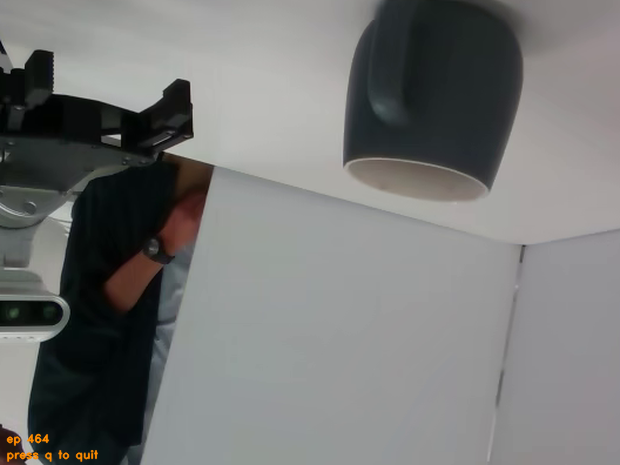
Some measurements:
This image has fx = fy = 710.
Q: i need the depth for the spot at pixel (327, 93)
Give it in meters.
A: 0.525
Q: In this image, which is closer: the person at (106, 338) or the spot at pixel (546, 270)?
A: spot at pixel (546, 270)
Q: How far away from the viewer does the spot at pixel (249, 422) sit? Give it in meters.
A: 0.793
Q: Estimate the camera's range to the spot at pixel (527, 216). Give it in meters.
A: 0.763
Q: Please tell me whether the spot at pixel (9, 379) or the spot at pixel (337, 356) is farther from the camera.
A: spot at pixel (9, 379)
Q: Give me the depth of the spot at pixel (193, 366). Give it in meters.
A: 0.784
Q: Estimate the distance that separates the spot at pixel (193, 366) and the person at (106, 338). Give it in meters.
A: 0.714
